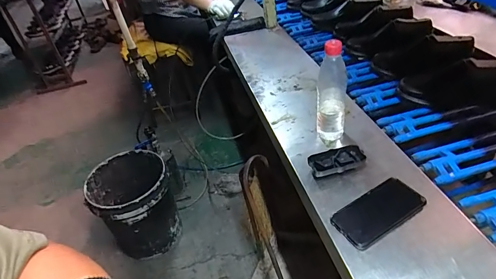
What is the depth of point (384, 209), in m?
0.579
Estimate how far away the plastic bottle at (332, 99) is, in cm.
70.5
